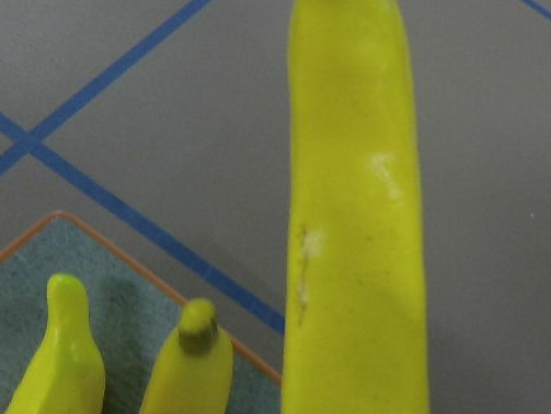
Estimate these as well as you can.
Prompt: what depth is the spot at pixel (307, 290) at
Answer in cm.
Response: 13.5

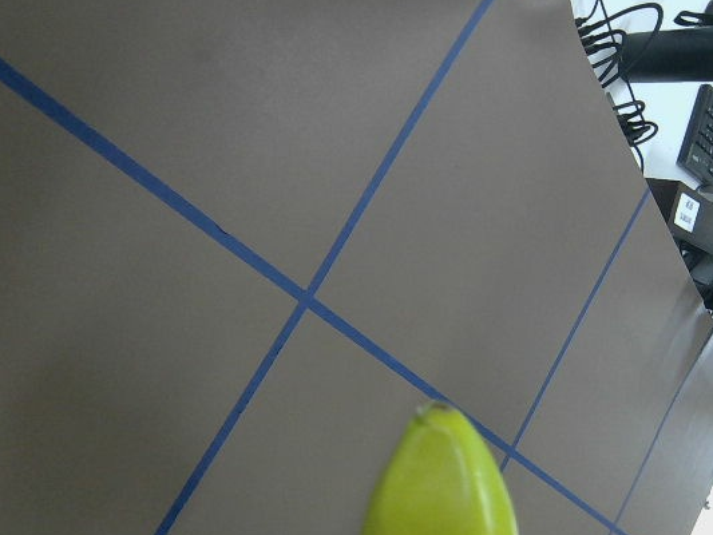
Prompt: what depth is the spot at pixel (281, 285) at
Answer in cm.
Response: 48.4

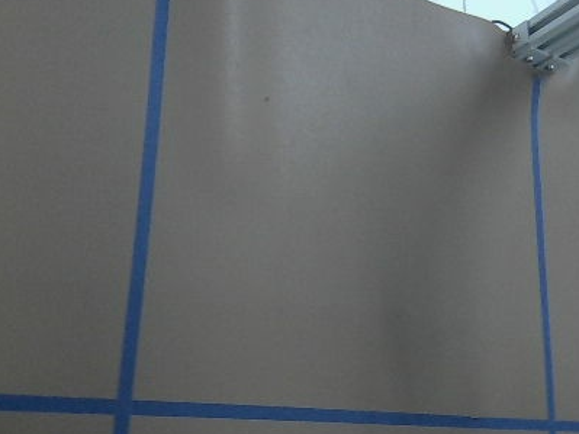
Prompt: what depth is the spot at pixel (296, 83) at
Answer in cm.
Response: 57.2

